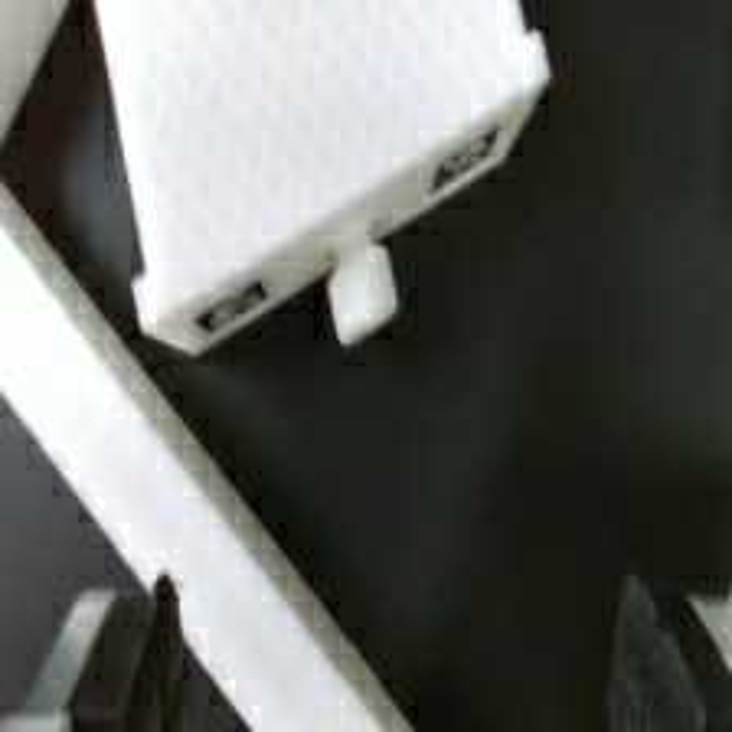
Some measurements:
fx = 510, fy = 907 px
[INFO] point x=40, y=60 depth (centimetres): 17.8
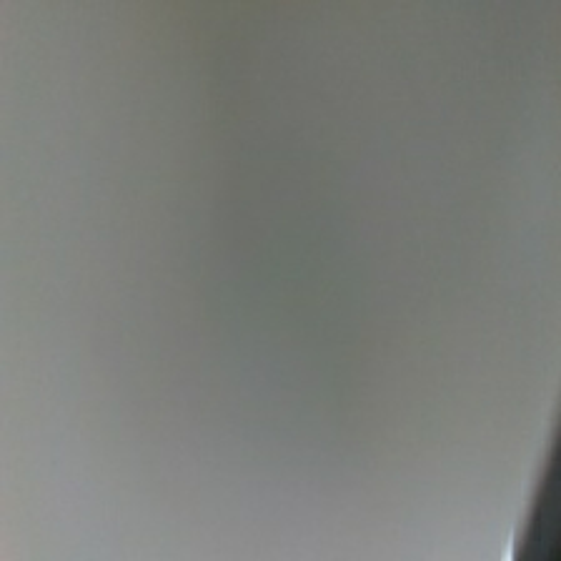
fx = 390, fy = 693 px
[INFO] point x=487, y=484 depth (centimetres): 22.9
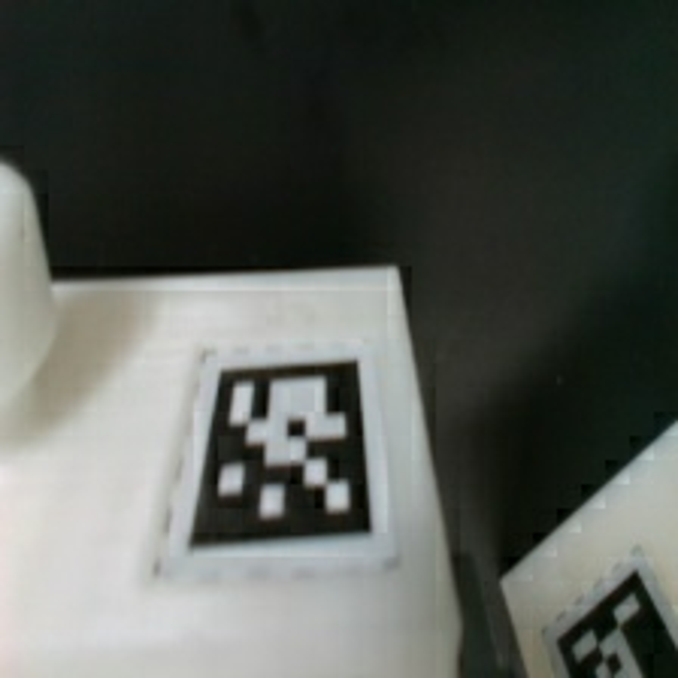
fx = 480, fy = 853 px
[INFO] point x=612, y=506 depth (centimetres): 11.8
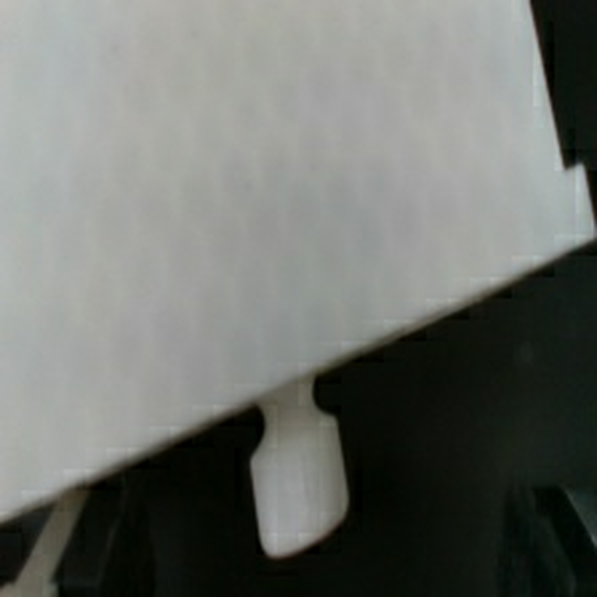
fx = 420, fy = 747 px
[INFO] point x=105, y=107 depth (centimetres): 6.8
